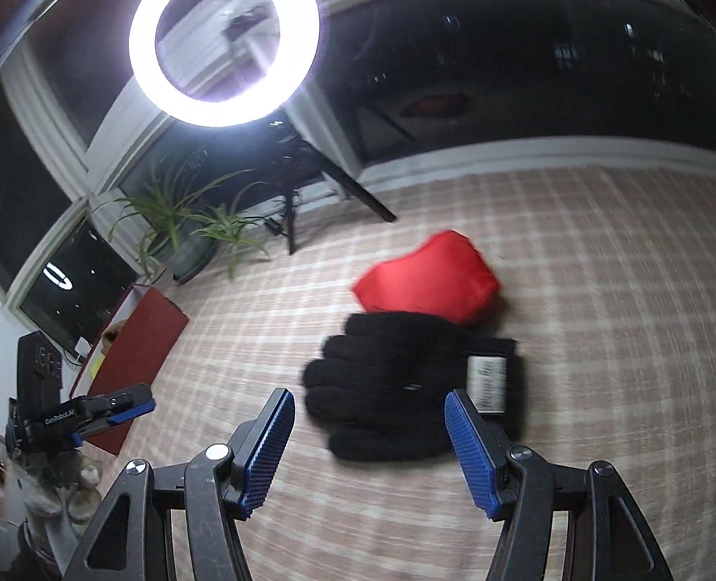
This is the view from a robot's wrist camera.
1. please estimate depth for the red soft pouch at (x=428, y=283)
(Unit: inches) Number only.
9.7
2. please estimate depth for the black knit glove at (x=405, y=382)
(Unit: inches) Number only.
8.4
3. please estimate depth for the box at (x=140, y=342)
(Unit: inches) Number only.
15.8
